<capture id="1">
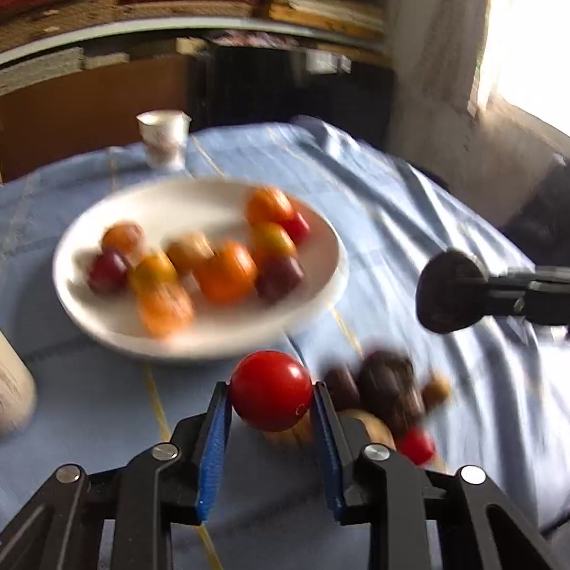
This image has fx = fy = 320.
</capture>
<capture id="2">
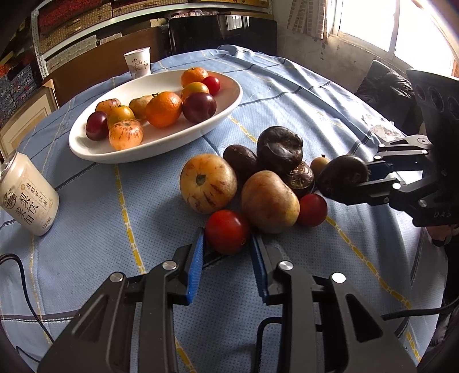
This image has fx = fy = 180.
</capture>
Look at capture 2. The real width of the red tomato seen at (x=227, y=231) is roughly 0.029 meters.
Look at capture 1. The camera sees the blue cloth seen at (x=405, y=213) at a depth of 0.399 meters.
